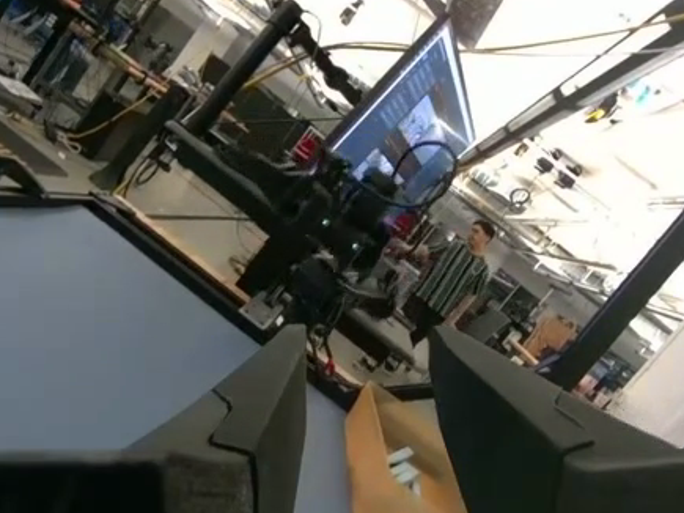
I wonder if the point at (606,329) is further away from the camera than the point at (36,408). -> yep
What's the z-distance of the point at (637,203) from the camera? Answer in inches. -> 179.4in
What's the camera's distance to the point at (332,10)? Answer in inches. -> 179.2in
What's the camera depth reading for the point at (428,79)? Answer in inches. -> 44.5in
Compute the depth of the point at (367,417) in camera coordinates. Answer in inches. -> 26.1in
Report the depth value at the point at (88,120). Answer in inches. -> 164.5in
